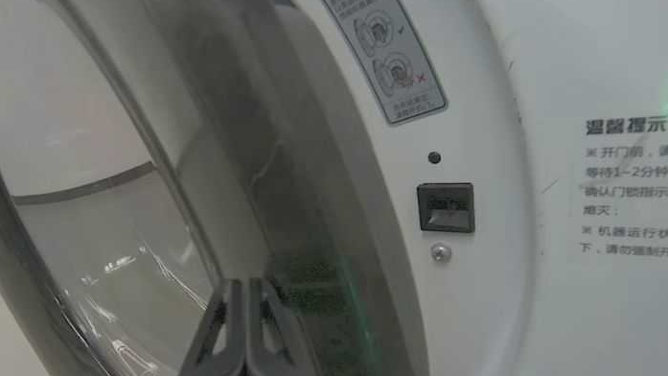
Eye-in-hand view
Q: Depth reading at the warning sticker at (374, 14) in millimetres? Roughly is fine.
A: 179
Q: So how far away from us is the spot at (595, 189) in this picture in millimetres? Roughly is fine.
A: 160
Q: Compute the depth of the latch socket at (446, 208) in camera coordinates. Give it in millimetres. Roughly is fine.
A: 200
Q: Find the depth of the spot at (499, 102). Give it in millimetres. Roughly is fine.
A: 168
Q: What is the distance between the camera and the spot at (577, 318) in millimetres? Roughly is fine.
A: 179
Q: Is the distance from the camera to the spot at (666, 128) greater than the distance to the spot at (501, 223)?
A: No.
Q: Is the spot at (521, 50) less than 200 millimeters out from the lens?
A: Yes.
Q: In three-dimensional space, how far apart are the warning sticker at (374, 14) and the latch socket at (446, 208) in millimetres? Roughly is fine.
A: 79
